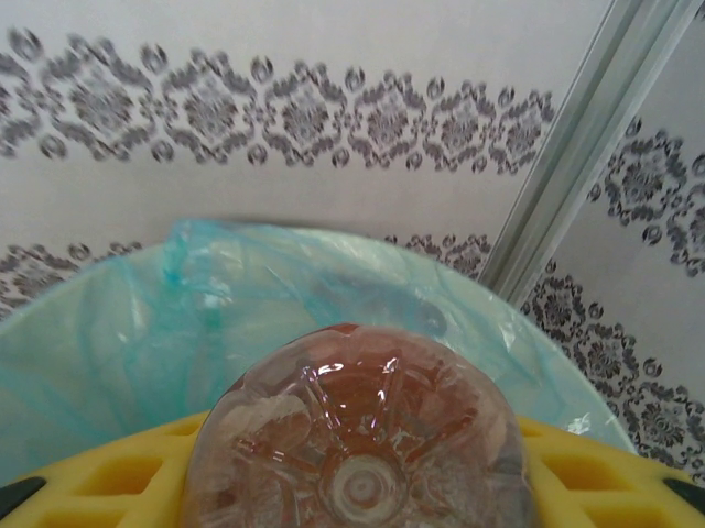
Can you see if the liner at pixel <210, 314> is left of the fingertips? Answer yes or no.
yes
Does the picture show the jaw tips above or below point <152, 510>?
above
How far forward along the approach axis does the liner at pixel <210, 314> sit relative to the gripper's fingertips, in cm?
13.5 centimeters
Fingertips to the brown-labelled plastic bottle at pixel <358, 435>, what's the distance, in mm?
29 millimeters
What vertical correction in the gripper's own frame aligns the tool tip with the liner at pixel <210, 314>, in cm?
5.4 centimeters down
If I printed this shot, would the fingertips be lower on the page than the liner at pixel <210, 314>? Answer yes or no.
yes
